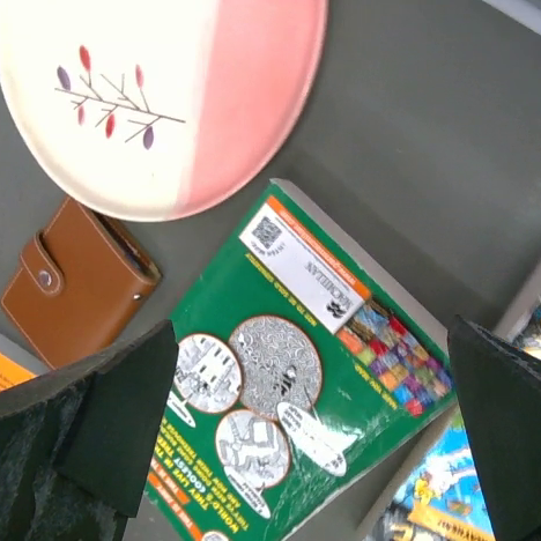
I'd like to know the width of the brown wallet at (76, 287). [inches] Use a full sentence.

The physical width of the brown wallet at (76, 287) comes out to 3.2 inches.

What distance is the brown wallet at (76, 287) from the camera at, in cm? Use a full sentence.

The brown wallet at (76, 287) sits 27.6 centimetres from the camera.

